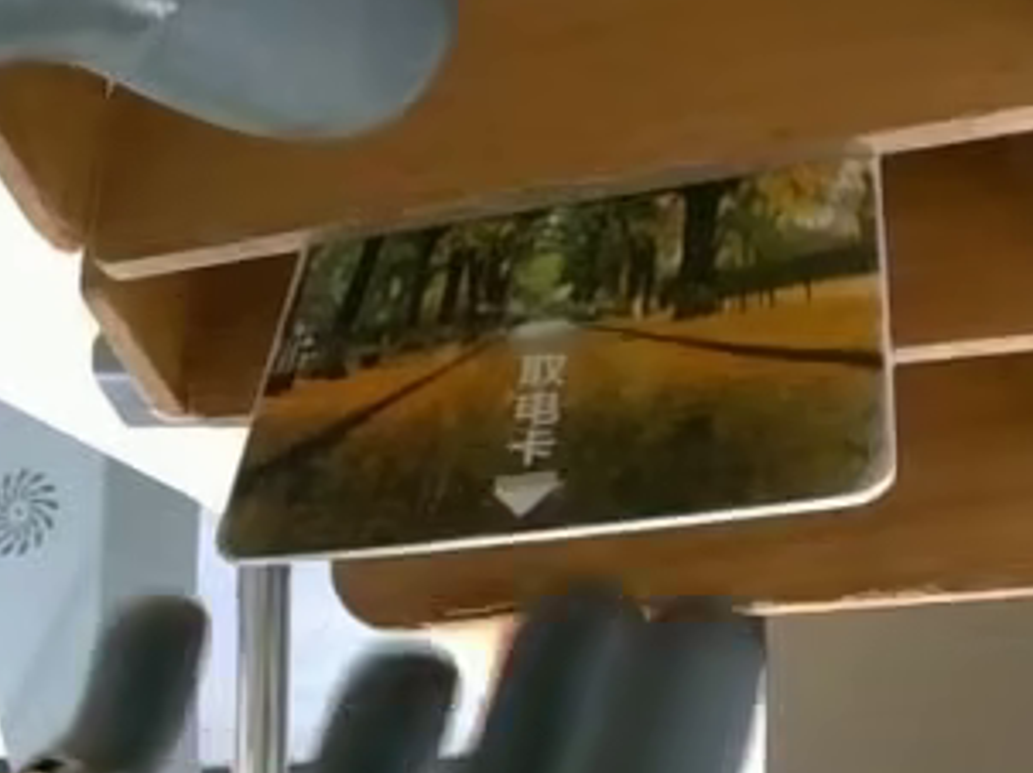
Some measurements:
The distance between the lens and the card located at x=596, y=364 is 122 mm.
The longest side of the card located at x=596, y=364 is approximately 53 mm.
